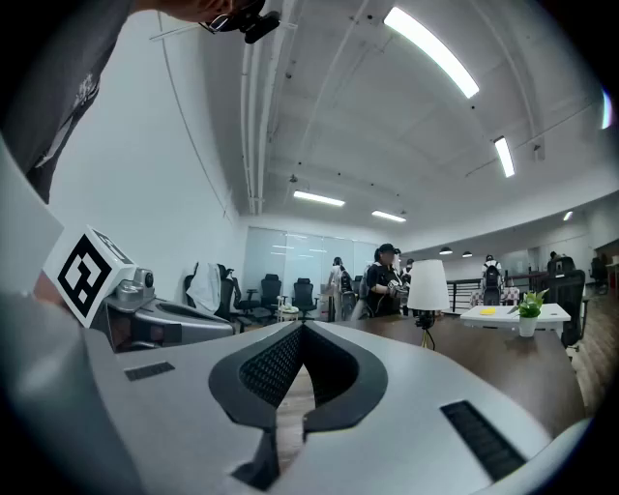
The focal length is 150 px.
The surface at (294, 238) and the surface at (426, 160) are 12 feet apart.
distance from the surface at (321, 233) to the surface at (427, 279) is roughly 12 feet
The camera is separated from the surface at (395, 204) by 14 feet.
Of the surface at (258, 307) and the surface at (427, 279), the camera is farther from the surface at (258, 307).
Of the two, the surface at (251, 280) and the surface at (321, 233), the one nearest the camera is the surface at (251, 280).
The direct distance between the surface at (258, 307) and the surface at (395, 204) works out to 16 feet.
